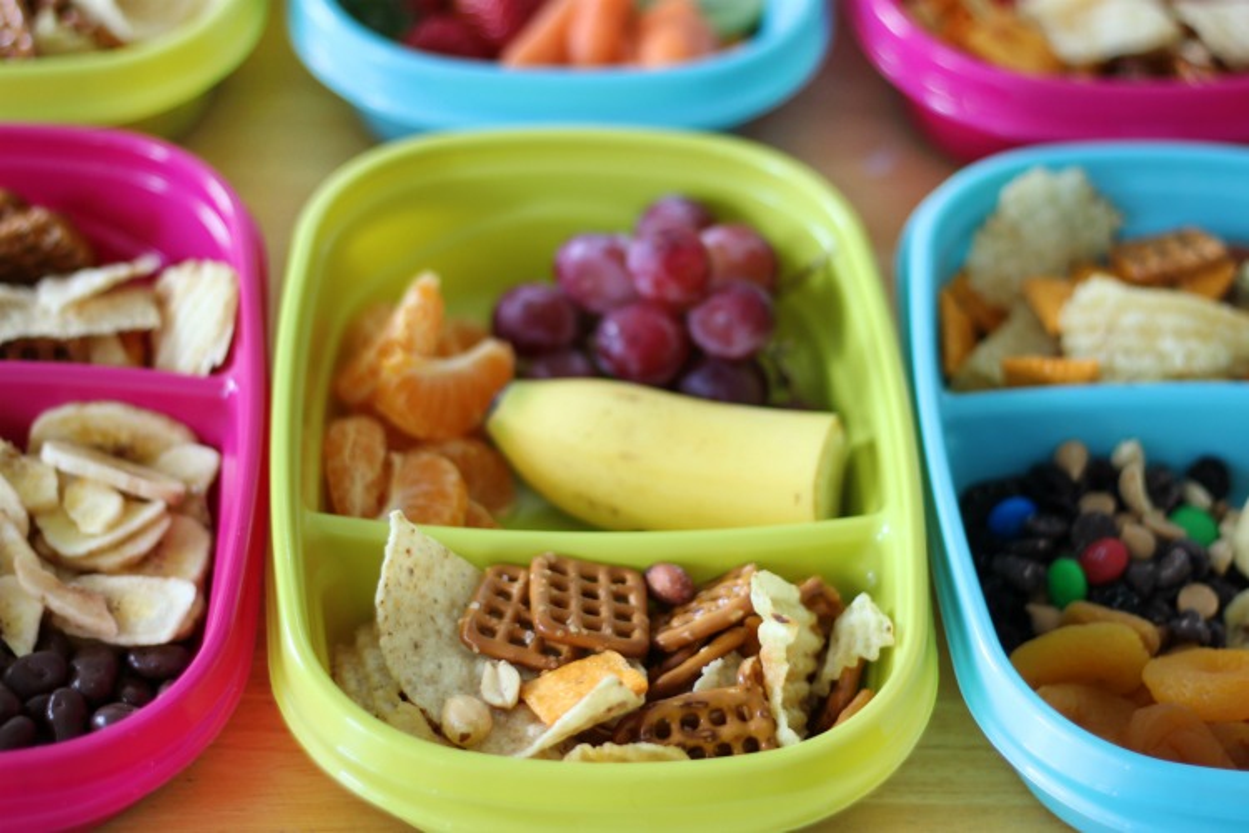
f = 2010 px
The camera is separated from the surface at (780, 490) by 535 mm.
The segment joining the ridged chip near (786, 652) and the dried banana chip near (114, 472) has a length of 177 mm.
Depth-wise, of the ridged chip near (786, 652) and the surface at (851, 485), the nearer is the ridged chip near (786, 652).
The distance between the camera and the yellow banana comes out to 541 mm.
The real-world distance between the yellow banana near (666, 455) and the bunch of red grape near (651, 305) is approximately 50 mm.
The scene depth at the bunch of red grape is 568 mm.
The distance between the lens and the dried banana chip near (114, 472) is 512 mm.
